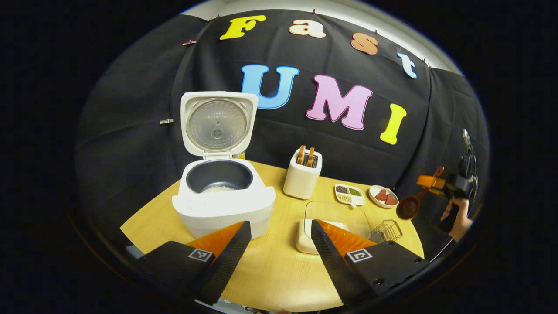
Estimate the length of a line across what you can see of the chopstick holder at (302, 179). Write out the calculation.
Real span: about 12.0 cm
Opposite edges: (288, 167), (318, 177)
Span in pixels = sqrt((318 - 288)^2 + (177 - 167)^2) = 32 px
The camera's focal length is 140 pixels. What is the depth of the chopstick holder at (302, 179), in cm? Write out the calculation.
Depth = focal length * real span / span in pixels = 140 * 12.0 / 32 = 52.5 cm
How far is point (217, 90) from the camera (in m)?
0.671
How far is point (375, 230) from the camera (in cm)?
34.0
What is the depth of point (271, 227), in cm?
40.2
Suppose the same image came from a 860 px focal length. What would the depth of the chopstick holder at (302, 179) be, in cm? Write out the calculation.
Depth = focal length * real span / span in pixels = 860 * 12.0 / 32 = 322.5 cm
